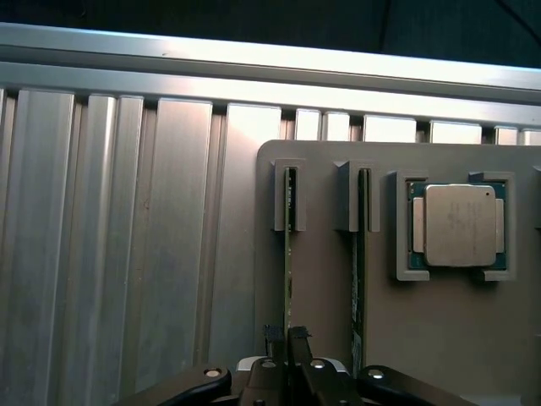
how far away is the tabletop at (126, 254) from the camera in this shot
Write numbers in words.
=> nineteen centimetres
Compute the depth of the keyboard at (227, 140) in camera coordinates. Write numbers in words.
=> no keyboard in this image
Give the pixel coordinates of a grey holder.
=> (422, 337)
